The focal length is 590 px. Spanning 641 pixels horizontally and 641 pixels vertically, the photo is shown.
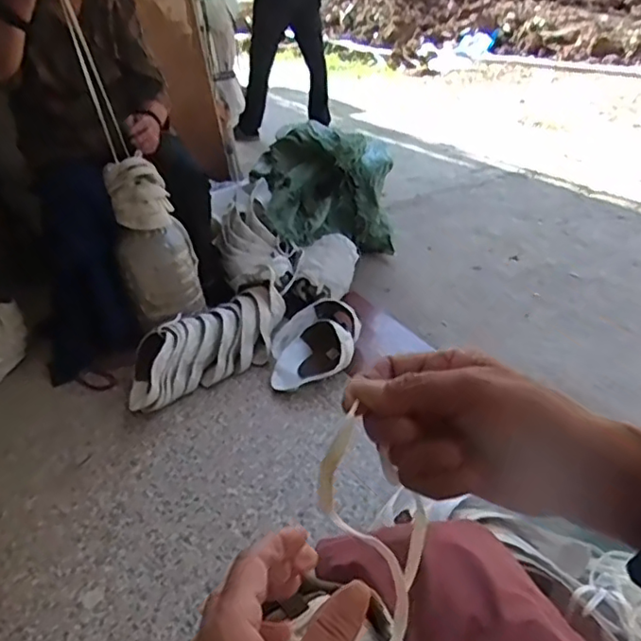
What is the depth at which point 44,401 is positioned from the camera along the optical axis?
144.0 cm

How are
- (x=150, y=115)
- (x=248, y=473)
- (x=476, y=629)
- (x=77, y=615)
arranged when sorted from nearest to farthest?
(x=476, y=629), (x=77, y=615), (x=248, y=473), (x=150, y=115)

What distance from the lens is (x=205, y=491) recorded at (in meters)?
1.134

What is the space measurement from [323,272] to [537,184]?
4.838ft

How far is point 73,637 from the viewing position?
91.7cm

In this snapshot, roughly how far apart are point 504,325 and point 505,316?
44mm

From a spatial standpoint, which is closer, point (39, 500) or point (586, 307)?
point (39, 500)

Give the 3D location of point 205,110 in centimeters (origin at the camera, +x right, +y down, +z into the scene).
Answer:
(-46.5, -85.1, 240.3)

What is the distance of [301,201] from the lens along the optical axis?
1.854m

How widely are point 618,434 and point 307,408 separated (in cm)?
103.9

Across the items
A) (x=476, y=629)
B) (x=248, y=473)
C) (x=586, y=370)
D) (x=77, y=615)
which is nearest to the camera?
(x=476, y=629)

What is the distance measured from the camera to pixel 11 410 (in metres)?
1.419

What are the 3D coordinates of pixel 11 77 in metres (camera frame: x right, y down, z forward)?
(-0.834, -0.655, 1.604)

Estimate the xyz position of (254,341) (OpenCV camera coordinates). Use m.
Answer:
(-0.161, 0.052, 1.452)

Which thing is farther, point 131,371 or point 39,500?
point 131,371

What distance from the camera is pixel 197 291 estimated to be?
60.81 inches

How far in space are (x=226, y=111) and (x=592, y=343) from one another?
170.0 centimetres

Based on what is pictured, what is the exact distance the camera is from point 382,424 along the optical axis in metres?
0.312

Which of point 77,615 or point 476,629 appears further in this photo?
point 77,615

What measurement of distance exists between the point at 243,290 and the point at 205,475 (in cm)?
52.5

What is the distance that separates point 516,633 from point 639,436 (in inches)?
8.19

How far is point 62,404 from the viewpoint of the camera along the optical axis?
1424 millimetres

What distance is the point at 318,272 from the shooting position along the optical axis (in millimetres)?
1608
